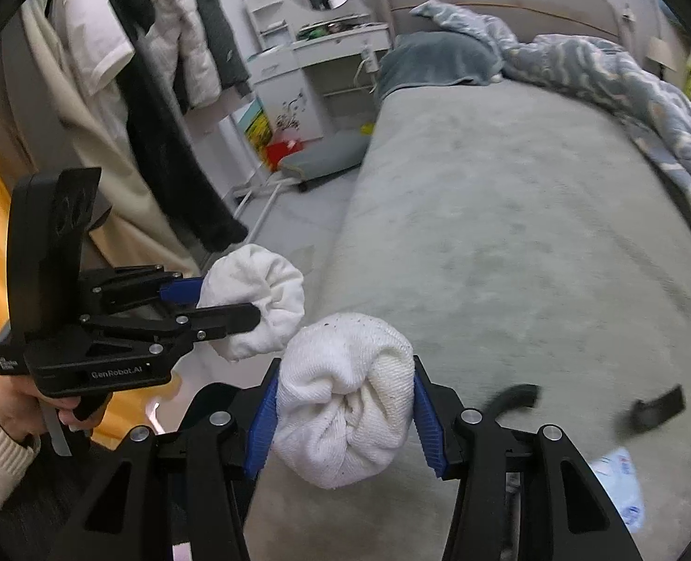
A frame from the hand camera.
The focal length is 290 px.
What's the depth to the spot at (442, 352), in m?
The depth of the spot at (442, 352) is 0.178 m.
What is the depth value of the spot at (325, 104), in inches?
Seen from the camera, the spot at (325, 104) lies at a depth of 59.3 in.
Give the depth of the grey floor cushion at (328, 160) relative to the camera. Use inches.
Along the camera's viewing axis, the grey floor cushion at (328, 160) is 48.4 in out.
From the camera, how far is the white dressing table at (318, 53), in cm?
The depth of the white dressing table at (318, 53) is 111.1 cm.
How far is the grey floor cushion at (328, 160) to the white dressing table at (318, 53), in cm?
The Euclidean distance from the grey floor cushion at (328, 160) to the white dressing table at (318, 53) measures 61.9 cm.
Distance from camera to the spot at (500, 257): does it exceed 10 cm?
yes
